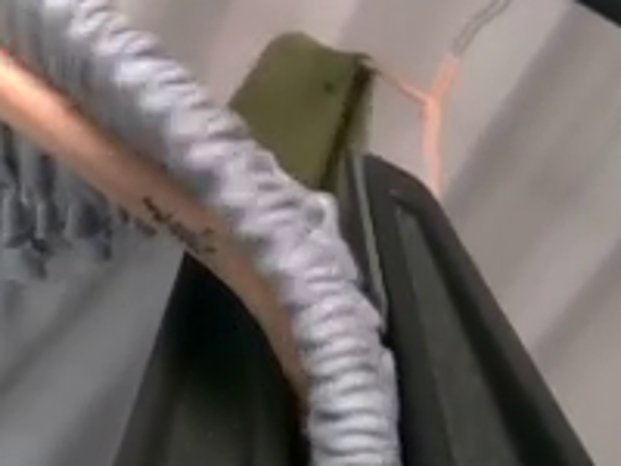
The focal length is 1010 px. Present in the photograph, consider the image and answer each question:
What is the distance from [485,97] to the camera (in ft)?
3.778

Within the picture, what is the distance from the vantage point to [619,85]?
3.551 feet

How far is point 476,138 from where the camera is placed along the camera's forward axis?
1.175m

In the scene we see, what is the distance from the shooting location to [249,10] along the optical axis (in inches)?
47.31

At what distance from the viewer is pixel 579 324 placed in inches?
48.16

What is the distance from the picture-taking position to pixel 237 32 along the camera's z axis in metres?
1.216

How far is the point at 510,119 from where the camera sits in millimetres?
1151

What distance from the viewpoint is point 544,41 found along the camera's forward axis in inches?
43.19

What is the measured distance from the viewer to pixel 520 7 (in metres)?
1.086
